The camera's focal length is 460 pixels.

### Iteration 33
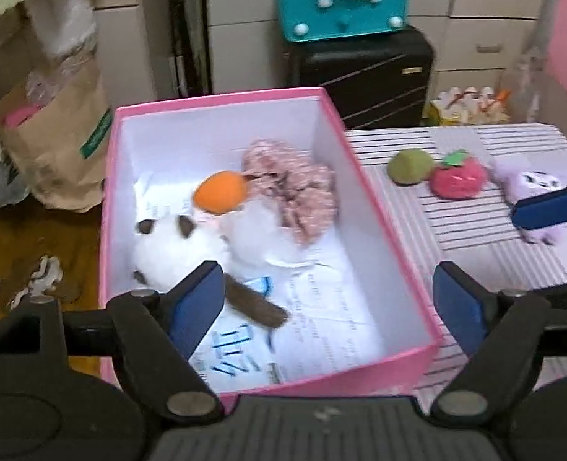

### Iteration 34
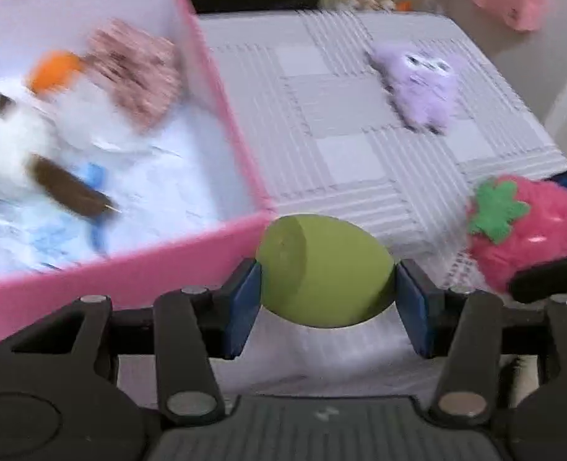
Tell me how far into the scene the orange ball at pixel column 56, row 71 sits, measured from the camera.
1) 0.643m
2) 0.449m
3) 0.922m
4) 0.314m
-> 4) 0.314m
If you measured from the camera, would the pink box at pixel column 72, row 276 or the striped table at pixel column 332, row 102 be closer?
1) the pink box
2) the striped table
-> 1) the pink box
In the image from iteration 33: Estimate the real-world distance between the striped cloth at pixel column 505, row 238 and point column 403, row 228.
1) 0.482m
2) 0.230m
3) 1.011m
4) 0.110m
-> 4) 0.110m
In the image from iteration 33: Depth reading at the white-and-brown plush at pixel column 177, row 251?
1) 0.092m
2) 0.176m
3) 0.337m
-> 3) 0.337m
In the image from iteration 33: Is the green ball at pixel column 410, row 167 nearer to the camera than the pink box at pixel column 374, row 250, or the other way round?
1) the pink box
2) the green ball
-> 1) the pink box
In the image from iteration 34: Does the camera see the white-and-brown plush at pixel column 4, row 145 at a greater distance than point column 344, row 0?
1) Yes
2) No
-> 2) No
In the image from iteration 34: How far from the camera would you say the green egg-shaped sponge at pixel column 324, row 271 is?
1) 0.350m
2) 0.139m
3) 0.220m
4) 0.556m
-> 2) 0.139m
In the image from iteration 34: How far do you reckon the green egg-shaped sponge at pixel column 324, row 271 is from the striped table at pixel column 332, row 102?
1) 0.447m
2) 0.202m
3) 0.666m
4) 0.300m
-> 4) 0.300m
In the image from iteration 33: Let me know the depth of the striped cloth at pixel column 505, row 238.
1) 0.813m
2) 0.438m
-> 2) 0.438m
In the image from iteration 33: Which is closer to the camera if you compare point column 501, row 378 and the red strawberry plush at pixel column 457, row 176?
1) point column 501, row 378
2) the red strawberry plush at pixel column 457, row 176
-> 1) point column 501, row 378
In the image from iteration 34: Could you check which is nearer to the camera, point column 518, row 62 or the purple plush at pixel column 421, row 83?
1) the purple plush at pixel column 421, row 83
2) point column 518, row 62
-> 1) the purple plush at pixel column 421, row 83
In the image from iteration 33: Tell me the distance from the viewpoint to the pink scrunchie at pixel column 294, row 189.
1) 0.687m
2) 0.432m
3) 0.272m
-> 2) 0.432m
